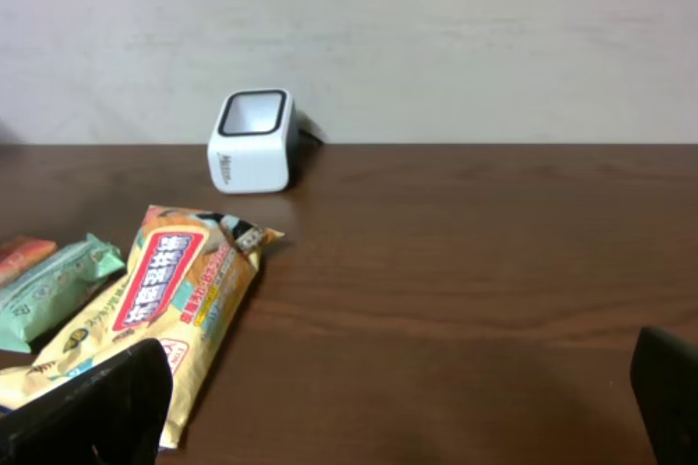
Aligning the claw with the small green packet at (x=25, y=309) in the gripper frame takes 262 mm to the left and 125 mm down.
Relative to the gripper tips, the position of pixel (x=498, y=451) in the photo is lower.
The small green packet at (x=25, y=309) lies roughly 346 mm from the fingertips.
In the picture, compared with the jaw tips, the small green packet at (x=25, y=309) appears higher.
